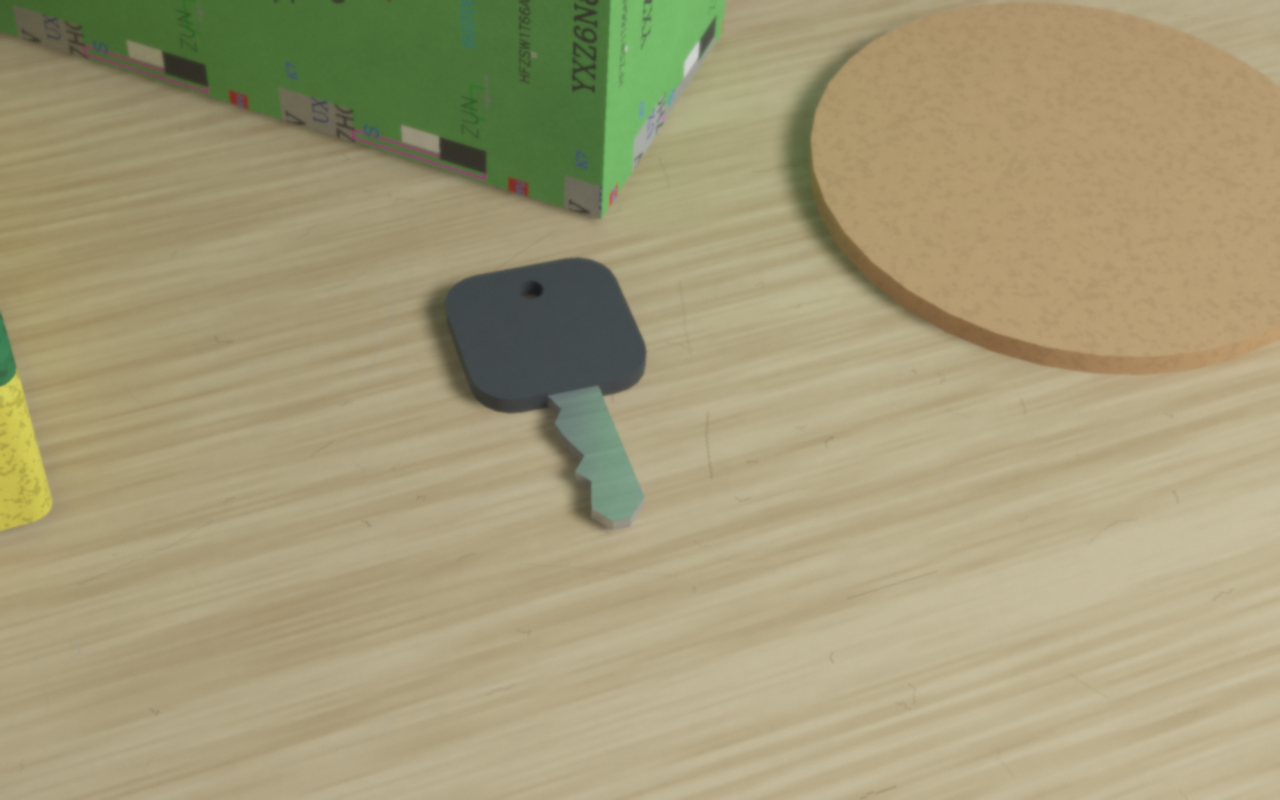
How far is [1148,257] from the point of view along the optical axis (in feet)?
1.027

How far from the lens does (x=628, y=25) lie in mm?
299

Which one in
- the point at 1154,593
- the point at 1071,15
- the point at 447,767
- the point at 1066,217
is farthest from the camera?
the point at 1071,15

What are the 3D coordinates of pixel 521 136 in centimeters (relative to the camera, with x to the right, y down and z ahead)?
(-1.9, -4.1, 31.2)

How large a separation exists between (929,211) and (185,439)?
0.399ft

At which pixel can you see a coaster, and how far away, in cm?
[1060,185], 32.4 cm

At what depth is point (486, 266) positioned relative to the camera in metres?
0.311

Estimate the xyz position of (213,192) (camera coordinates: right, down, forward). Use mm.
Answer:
(-68, -33, 319)

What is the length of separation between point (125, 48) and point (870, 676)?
0.167 m

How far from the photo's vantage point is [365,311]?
303 millimetres

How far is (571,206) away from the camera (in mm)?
319

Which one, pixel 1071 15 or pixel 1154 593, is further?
pixel 1071 15

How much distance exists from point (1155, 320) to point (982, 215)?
0.108 ft

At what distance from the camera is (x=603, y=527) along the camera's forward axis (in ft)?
0.906

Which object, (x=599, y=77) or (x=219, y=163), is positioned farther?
(x=219, y=163)

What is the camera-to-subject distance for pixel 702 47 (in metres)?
0.343

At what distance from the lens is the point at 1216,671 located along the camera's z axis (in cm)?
26.4

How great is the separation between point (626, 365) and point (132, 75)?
0.355 ft
